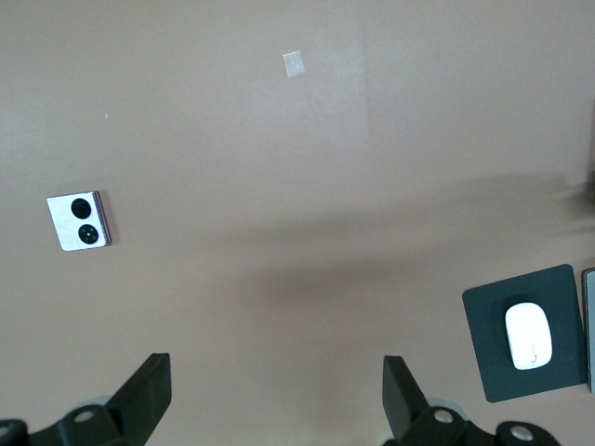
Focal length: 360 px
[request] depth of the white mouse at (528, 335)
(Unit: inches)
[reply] It's roughly 20.9 in from the lens.
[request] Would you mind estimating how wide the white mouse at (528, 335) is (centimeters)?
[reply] 6.0 cm
